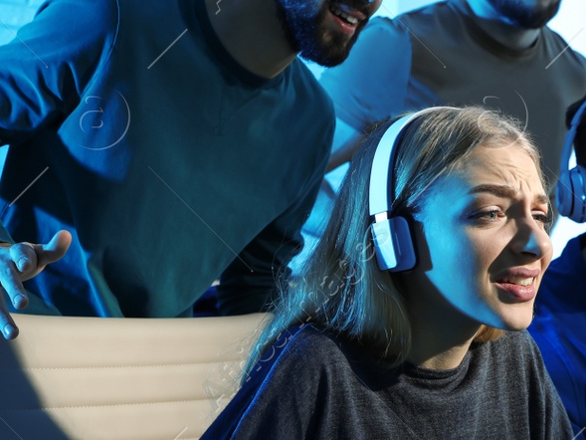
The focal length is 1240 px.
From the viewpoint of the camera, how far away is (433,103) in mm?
2549

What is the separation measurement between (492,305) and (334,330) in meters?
0.16

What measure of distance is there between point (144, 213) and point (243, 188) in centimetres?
18

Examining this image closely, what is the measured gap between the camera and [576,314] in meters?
1.64

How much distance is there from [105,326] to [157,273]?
46cm

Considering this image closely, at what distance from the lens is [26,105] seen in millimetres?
1863

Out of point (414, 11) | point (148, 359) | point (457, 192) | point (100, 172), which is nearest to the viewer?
point (457, 192)

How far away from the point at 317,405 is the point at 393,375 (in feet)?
0.33

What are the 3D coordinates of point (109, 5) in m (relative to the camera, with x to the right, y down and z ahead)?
(-0.28, -0.32, 1.90)

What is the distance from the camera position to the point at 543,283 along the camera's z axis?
5.59 feet

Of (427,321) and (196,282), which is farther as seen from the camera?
(196,282)

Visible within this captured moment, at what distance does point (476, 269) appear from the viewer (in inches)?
46.4

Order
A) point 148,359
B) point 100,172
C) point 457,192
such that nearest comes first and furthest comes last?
point 457,192 < point 148,359 < point 100,172

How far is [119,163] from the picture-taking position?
1.89 metres

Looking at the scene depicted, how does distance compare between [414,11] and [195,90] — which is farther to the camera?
[414,11]

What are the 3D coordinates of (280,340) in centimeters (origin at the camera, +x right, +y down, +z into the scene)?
(-1, 12, 122)

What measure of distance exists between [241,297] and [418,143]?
0.74 m

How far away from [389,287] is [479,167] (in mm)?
148

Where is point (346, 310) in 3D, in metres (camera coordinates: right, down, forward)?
(0.05, 0.09, 1.22)

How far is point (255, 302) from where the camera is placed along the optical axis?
6.30 feet

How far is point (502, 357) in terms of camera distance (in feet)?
4.36

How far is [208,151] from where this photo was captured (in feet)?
6.43

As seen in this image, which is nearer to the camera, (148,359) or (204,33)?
(148,359)
